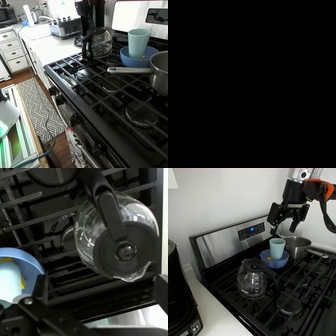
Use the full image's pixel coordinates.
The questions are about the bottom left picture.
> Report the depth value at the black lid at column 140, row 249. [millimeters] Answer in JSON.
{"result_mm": 332}
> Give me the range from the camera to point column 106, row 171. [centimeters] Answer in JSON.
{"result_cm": 39.6}
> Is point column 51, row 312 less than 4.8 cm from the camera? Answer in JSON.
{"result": false}
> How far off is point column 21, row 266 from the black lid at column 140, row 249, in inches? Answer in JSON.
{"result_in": 10.7}
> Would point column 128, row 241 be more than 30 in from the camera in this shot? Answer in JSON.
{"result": false}
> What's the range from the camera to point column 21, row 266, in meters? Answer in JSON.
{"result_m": 0.459}
